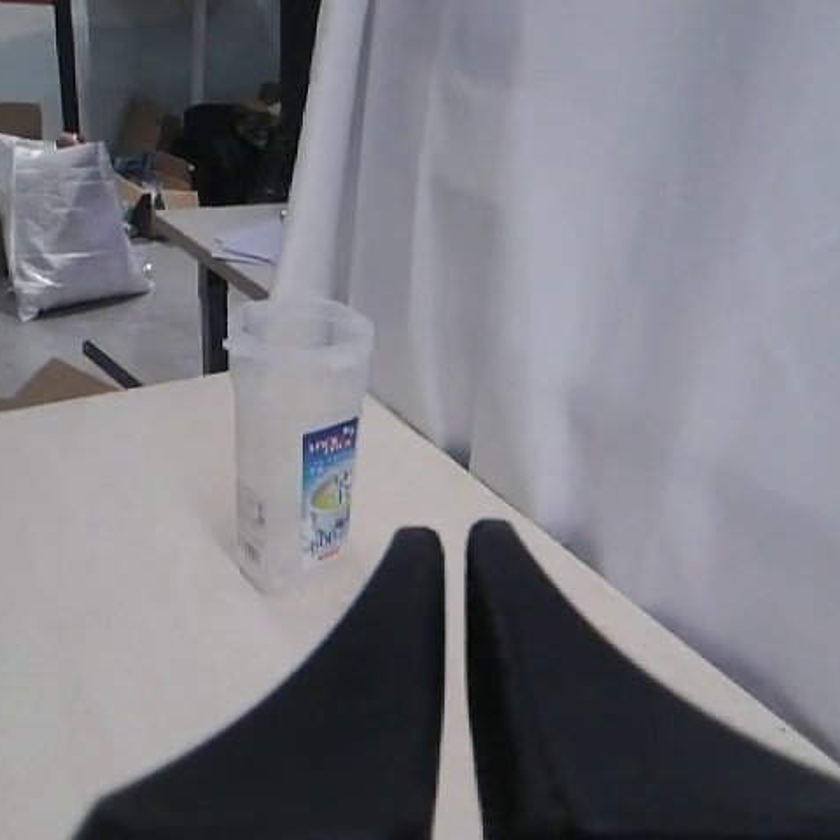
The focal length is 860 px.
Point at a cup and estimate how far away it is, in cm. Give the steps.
Pixel: (287, 459)
Edges: (300, 298), (300, 583)
Size in the image = 583 - 298 = 285 px
True size ≈ 17.8 cm
Depth = focal length · true size / size in the image = 860 · 17.8 / 285 = 53.7 cm
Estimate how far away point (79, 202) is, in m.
2.893
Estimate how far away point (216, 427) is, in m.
0.721
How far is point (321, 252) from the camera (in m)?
0.795
